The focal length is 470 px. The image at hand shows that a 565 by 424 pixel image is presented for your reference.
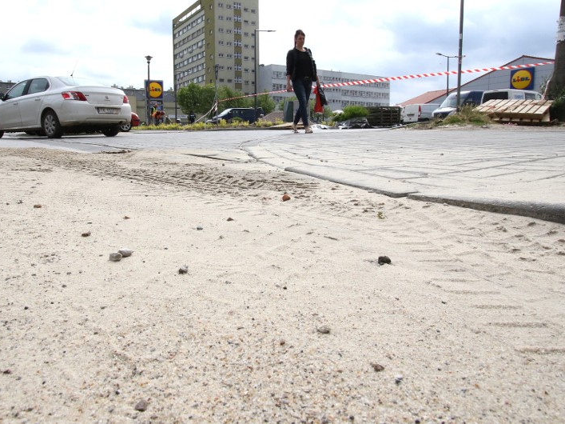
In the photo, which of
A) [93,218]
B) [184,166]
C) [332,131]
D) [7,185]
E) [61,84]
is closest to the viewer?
[93,218]

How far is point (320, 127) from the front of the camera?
2085cm

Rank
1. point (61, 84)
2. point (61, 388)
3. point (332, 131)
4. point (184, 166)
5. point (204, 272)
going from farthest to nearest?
1. point (332, 131)
2. point (61, 84)
3. point (184, 166)
4. point (204, 272)
5. point (61, 388)

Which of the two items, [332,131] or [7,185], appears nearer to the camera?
[7,185]

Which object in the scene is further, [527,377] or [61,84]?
[61,84]

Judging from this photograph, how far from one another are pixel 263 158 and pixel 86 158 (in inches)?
87.2

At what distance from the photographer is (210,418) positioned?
1121 millimetres

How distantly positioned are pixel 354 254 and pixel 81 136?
11.7 meters

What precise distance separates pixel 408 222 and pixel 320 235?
570 millimetres

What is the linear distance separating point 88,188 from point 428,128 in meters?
10.8

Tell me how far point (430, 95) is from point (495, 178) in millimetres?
70442

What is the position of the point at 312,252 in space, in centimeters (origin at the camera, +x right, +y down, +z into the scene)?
(14, 19, 225)

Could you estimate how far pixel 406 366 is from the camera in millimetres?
1307

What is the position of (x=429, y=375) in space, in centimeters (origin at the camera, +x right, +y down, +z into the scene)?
(39, 44, 126)

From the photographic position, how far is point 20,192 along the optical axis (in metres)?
3.63

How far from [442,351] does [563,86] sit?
1398 cm

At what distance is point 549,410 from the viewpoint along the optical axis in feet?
3.68

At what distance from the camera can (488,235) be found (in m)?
2.42

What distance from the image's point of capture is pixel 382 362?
52.1 inches

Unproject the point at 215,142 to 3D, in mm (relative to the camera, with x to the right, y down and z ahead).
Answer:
(-1326, -1368, 9426)

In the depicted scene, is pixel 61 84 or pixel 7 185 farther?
pixel 61 84

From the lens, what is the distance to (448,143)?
296 inches

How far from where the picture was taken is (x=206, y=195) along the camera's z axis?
3600 millimetres
